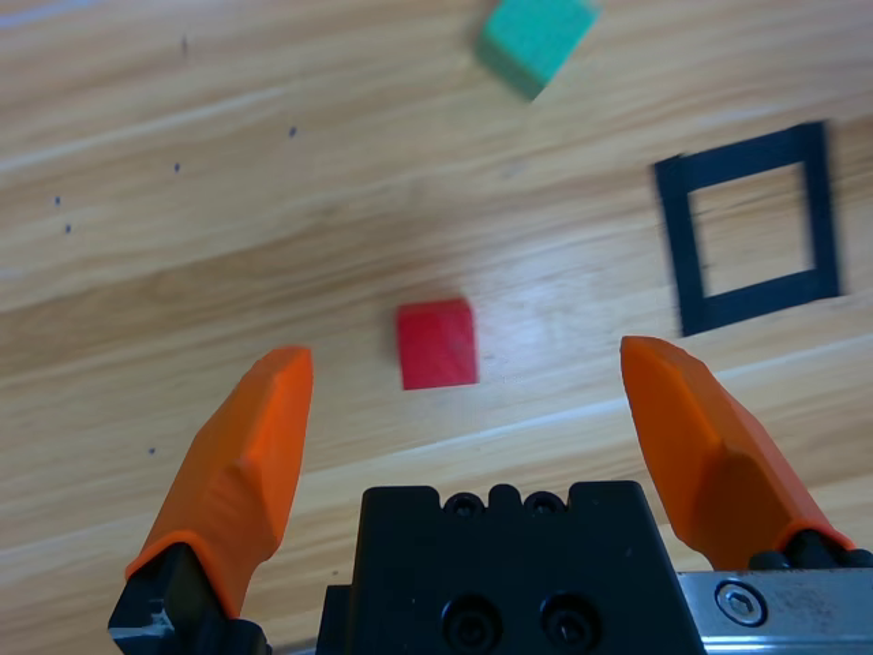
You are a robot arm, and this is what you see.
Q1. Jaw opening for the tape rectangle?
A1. 9.9 cm

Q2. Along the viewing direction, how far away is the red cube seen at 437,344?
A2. 27.4 cm

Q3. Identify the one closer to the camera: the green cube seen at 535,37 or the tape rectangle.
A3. the green cube

